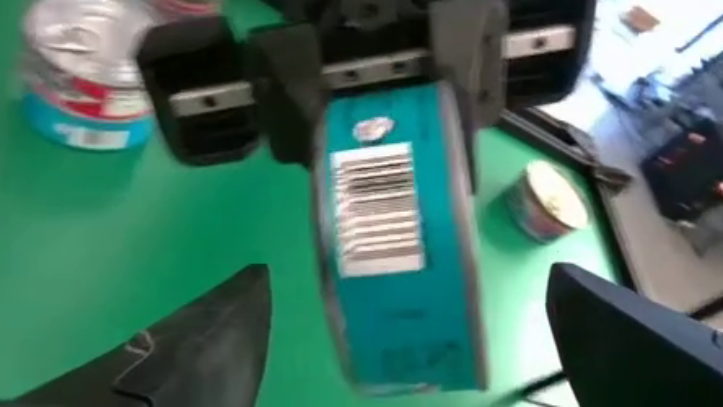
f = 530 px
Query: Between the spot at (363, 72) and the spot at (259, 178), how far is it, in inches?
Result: 8.2 inches
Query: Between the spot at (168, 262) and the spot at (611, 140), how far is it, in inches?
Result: 139.6 inches
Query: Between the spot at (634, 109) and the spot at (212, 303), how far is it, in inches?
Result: 167.8 inches
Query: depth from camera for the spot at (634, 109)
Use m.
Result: 3.782 meters
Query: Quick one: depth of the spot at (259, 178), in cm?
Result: 40.5 centimeters
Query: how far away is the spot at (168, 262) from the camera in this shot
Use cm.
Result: 32.5 centimeters
